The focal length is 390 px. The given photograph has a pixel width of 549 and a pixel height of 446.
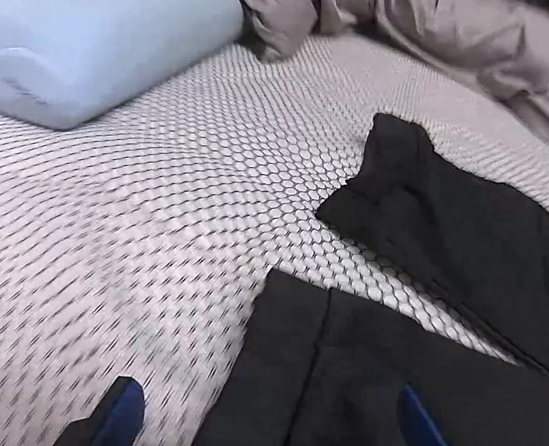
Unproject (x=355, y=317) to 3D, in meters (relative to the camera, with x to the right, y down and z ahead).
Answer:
(0.042, 0.048, 0.193)

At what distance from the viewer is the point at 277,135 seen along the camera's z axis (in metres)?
0.34

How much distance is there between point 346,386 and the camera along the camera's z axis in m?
0.16

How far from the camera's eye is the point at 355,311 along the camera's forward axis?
0.20m

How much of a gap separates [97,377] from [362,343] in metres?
0.13

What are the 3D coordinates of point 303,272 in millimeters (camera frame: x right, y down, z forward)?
(17, 29, 230)

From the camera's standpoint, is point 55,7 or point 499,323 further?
point 55,7

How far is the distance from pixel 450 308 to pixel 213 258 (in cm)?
15.2

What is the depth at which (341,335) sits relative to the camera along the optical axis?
0.18 metres

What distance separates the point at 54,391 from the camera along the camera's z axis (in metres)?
0.14

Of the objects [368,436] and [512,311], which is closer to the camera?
[368,436]

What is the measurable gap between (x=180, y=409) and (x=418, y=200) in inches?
8.49

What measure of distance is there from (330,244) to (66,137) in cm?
22.3

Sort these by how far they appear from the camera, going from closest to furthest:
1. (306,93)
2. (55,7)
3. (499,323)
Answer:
(499,323)
(55,7)
(306,93)

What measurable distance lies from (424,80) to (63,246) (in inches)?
21.85

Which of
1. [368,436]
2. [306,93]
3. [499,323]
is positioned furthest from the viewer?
[306,93]

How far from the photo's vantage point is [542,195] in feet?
1.32

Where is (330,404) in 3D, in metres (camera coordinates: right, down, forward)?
(0.025, 0.078, 0.154)

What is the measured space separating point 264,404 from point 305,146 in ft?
0.78

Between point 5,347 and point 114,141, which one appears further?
point 114,141

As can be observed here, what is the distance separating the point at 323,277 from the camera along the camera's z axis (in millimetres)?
230

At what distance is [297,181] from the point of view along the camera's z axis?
0.30 metres

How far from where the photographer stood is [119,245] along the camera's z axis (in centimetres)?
21.4
